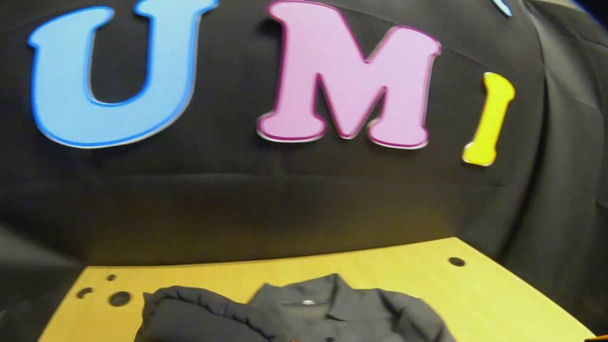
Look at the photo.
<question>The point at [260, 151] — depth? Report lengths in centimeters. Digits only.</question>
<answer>47.1</answer>
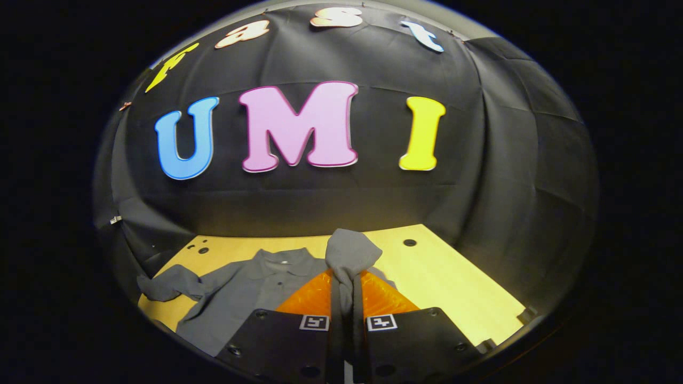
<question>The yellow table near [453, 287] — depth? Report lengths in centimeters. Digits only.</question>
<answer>30.9</answer>
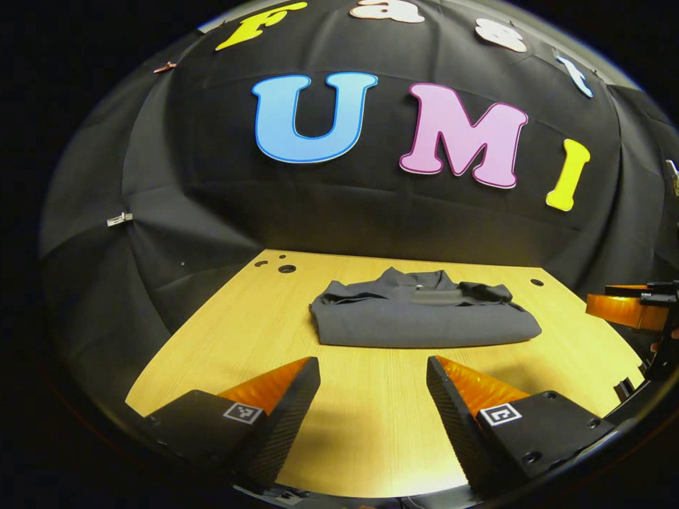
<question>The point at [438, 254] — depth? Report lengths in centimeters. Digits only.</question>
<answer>68.9</answer>
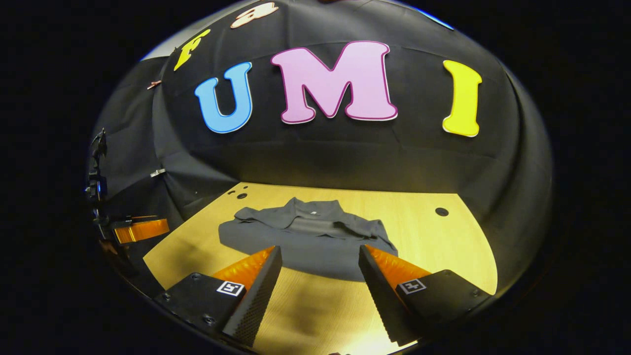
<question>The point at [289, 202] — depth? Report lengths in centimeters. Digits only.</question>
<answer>57.6</answer>
